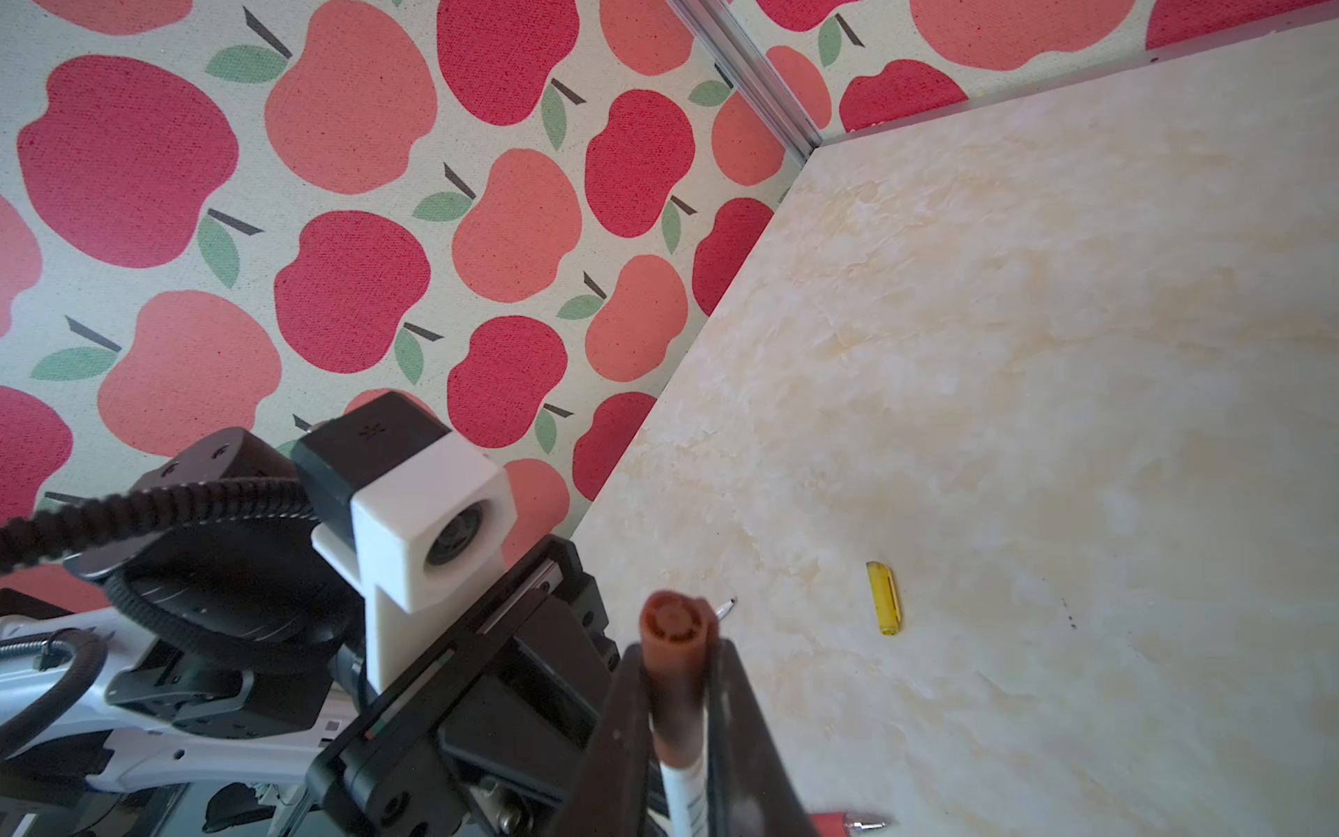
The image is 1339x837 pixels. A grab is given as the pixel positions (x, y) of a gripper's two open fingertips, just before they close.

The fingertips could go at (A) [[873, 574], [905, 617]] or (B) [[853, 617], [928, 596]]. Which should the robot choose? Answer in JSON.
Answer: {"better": "B", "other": "too_narrow"}

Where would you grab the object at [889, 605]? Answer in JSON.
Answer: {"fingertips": [[864, 603], [913, 592]]}

